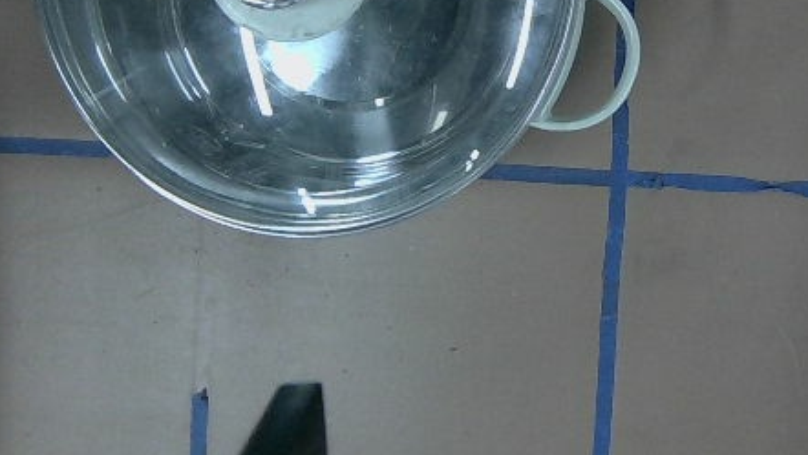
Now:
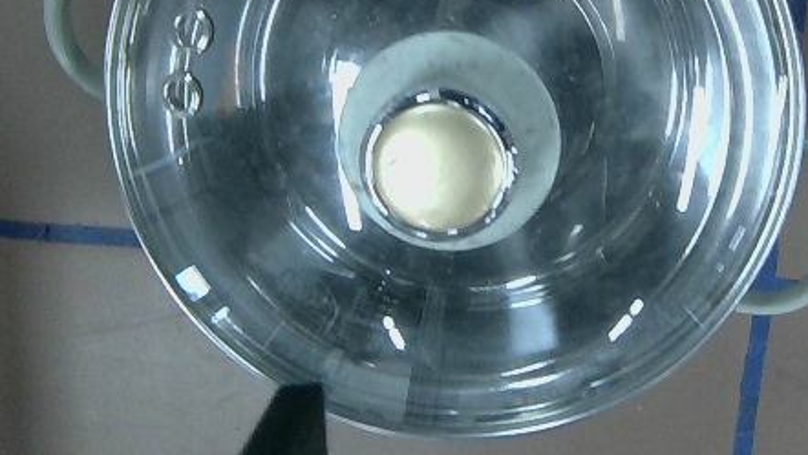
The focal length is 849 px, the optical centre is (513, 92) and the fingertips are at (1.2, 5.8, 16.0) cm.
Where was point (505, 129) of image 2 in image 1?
out of view
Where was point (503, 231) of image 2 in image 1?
[329, 18]
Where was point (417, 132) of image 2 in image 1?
out of view
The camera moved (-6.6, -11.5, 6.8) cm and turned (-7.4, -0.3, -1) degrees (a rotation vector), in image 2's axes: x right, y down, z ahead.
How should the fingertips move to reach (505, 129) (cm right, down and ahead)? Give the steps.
Match in image 1: out of view, so can't triangulate
Depth by eye ~ 24.0 cm
Right of the camera = (x - centre x) * depth / focal length = (505 - 513) * 24.0 / 849 = -0.2 cm
Down from the camera = (y - centre y) * depth / focal length = (129 - 92) * 24.0 / 849 = 1.0 cm
Offset = (right, down, depth) - fingertips = (-0.2, 1.0, 24.0) - (1.2, 5.8, 16.0) = (-1.4, -4.8, 8.0) cm
Is that point where the fingertips would close? no
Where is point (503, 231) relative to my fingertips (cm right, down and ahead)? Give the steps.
Match in image 1: (329, 18)
Lens distortion: small
Corrected for the turn = (329, 18) rotated by (7.4, 0.3, 1) degrees = (332, -97)
Disparity in y = -97 - 231 = -328 px
Pixels from centre = -97 - 92 = -189 px
Depth = (focal length * move down - pixels from centre * move ahead) / disparity = (849 * (-11.5) - (-189) * 6.8) / (-328) = (-9763.5 - (-1285.2)) / (-328) = -8478.3 / (-328) = 25.8 cm
Right of the camera = (x - centre x) * depth / focal length = (503 - 513) * 25.8 / 849 = -0.3 cm
Down from the camera = (y - centre y) * depth / focal length = (231 - 92) * 25.8 / 849 = 4.2 cm
Offset = (right, down, depth) - fingertips = (-0.3, 4.2, 25.8) - (1.2, 5.8, 16.0) = (-1.5, -1.6, 9.8) cm
Is that point where the fingertips would close? no
